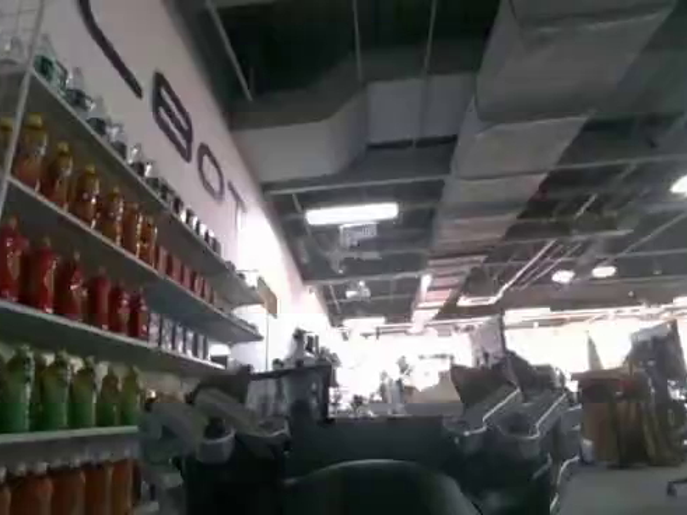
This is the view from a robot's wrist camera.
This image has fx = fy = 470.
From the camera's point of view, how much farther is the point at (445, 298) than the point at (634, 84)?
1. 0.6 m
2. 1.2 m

1. 0.6 m

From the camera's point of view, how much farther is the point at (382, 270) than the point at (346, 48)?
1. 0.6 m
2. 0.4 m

1. 0.6 m

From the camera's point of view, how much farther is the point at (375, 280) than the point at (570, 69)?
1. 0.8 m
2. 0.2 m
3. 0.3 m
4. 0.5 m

1. 0.8 m

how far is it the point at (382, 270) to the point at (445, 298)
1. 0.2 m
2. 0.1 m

1. 0.2 m

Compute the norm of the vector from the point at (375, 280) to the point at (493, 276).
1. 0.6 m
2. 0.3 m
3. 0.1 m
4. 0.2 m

2. 0.3 m

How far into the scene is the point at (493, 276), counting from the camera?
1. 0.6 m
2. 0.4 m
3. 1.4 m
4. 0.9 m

3. 1.4 m

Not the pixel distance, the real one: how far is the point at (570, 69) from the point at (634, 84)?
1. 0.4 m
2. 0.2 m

2. 0.2 m

